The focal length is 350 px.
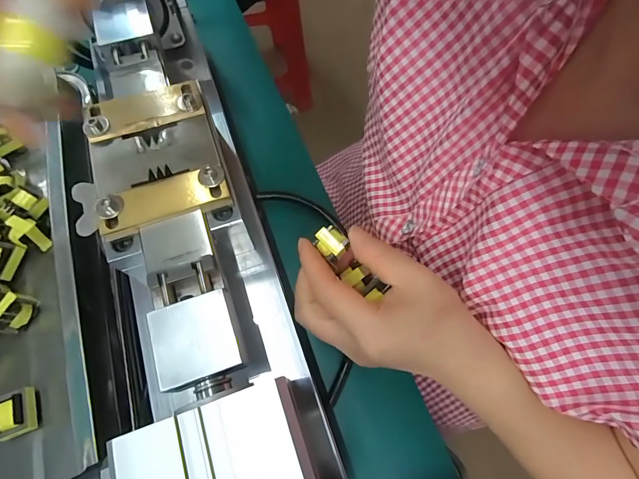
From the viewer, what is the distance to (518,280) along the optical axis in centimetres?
20.4

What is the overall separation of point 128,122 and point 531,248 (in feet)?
0.843

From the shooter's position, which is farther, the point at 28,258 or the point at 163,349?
the point at 28,258

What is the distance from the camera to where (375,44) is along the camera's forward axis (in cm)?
27.0

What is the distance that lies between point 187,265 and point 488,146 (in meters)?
0.179

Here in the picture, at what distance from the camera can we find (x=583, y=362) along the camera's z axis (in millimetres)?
191

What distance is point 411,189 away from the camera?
265 millimetres

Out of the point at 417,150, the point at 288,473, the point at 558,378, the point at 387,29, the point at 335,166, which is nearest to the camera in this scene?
the point at 288,473

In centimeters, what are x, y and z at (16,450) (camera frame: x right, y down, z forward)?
(-18.7, 13.0, 21.5)

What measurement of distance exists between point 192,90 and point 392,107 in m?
0.137

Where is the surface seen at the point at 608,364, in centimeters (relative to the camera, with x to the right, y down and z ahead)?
(14.8, 6.4, 18.3)

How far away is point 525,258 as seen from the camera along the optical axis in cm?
20.0

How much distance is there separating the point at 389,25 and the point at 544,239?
15.4 centimetres

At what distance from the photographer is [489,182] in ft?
0.654

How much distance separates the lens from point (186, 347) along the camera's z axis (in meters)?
0.172

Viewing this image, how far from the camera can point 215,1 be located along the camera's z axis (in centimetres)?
43.3

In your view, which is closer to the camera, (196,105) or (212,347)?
(212,347)

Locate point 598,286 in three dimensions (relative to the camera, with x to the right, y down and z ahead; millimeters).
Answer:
(137, 23, 175)

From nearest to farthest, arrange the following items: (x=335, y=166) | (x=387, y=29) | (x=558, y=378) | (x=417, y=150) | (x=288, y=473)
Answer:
(x=288, y=473)
(x=558, y=378)
(x=387, y=29)
(x=417, y=150)
(x=335, y=166)

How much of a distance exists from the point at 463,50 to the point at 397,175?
0.090 m

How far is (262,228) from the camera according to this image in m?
0.296

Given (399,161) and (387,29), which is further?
(399,161)

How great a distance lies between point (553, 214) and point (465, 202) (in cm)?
5.1
